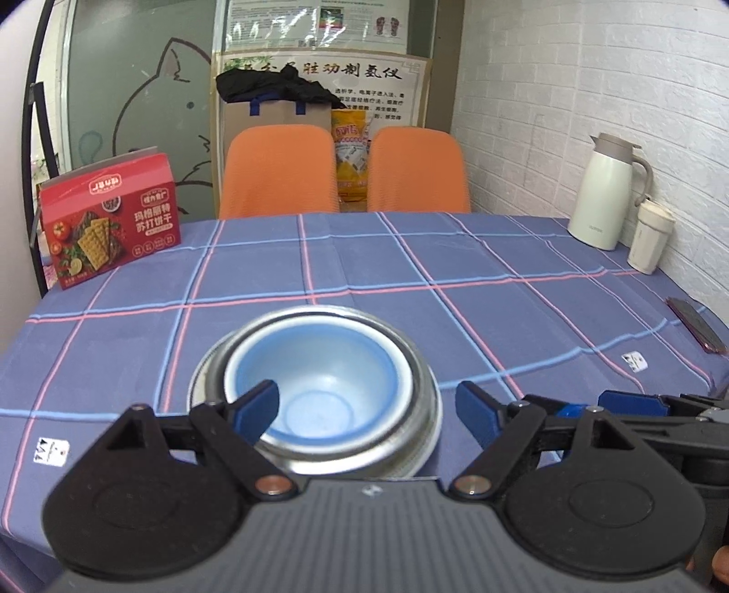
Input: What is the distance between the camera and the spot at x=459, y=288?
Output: 0.437 m, roughly.
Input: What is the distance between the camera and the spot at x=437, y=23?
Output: 1.137 m, roughly.
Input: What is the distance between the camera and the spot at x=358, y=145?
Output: 1.325 m, roughly.
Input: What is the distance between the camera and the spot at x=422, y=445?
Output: 0.191 m, roughly.
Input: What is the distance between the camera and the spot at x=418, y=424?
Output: 0.186 m, roughly.
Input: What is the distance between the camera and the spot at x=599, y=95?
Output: 0.629 m, roughly.
